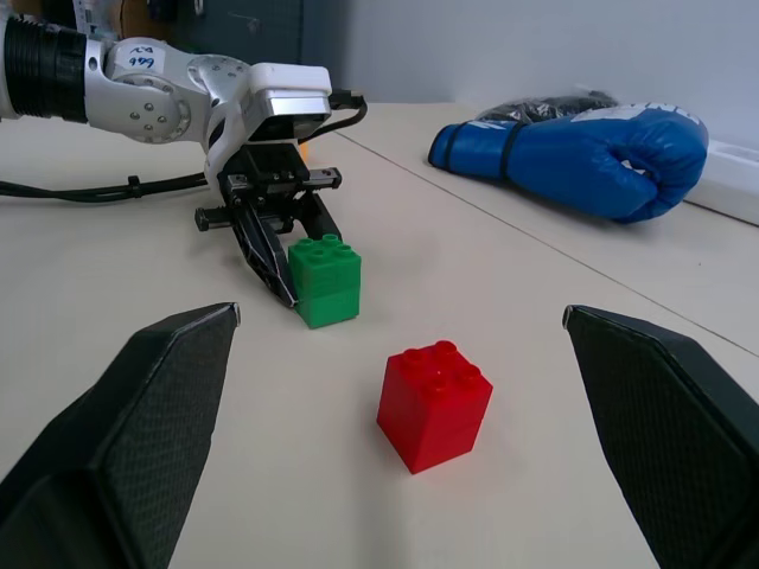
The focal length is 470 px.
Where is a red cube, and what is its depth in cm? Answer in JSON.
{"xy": [435, 402], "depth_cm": 17.4}
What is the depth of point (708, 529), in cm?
6.0
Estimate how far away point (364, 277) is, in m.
0.321
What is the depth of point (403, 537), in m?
0.168
